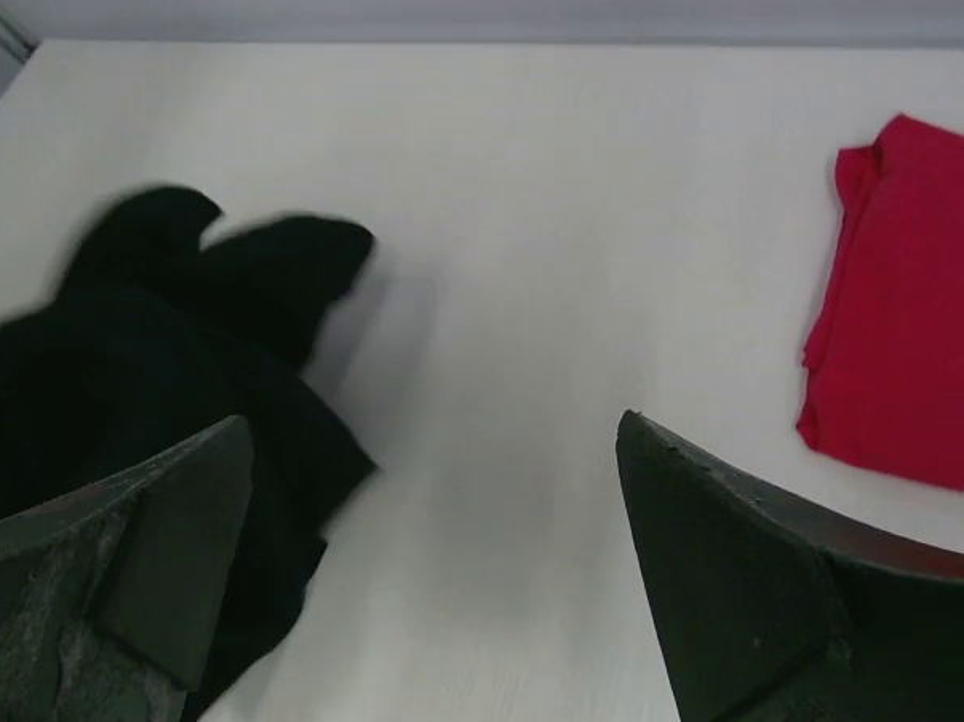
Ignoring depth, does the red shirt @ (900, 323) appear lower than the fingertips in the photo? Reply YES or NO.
NO.

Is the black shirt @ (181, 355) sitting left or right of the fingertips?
Left.

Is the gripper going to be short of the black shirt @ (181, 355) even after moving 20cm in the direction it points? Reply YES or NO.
NO.

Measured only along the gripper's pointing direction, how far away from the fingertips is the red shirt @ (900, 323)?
14.9cm.

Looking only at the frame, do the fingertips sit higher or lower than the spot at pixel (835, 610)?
Higher.

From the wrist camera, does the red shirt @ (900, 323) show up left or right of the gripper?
Right.

